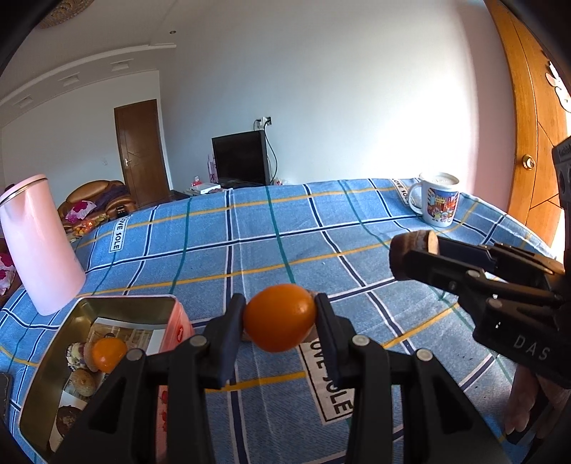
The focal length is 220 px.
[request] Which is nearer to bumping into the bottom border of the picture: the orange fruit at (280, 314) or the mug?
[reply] the orange fruit
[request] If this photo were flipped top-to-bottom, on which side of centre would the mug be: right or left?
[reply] right
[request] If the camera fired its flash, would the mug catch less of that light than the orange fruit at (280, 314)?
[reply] yes
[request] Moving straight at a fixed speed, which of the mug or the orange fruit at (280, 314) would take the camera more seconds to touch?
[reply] the mug
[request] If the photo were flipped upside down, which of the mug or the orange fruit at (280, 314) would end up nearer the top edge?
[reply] the orange fruit
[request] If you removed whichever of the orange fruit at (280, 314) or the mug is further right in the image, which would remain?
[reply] the orange fruit
